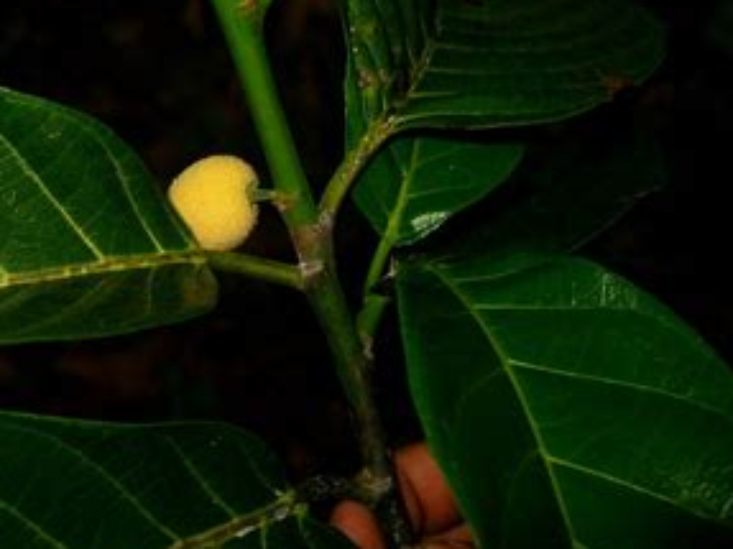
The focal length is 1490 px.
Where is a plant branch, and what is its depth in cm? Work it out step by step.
Pixel: (356, 164)
Edge pixels: (323, 213), (389, 118)
Apparent size = √((389 - 323)² + (213 - 118)²) = 116 px
Actual size ≈ 2.6 cm
Depth = focal length · actual size / apparent size = 1490 · 2.6 / 116 = 33.4 cm
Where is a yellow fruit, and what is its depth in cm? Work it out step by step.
Pixel: (215, 200)
Edge pixels: (208, 157), (228, 248)
Apparent size = √((228 - 208)² + (248 - 157)²) = 93 px
Actual size ≈ 2.1 cm
Depth = focal length · actual size / apparent size = 1490 · 2.1 / 93 = 33.6 cm
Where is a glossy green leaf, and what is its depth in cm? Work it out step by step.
Pixel: (481, 47)
Edge pixels: (348, 42), (662, 54)
Apparent size = √((662 - 348)² + (54 - 42)²) = 314 px
Actual size ≈ 7.5 cm
Depth = focal length · actual size / apparent size = 1490 · 7.5 / 314 = 35.6 cm
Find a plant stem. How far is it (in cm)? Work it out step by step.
Pixel: (259, 269)
Edge pixels: (208, 256), (305, 279)
Apparent size = √((305 - 208)² + (279 - 256)²) = 100 px
Actual size ≈ 2.2 cm
Depth = focal length · actual size / apparent size = 1490 · 2.2 / 100 = 32.8 cm
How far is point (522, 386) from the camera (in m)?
0.291
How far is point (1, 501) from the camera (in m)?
0.327
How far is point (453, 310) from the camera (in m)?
0.302
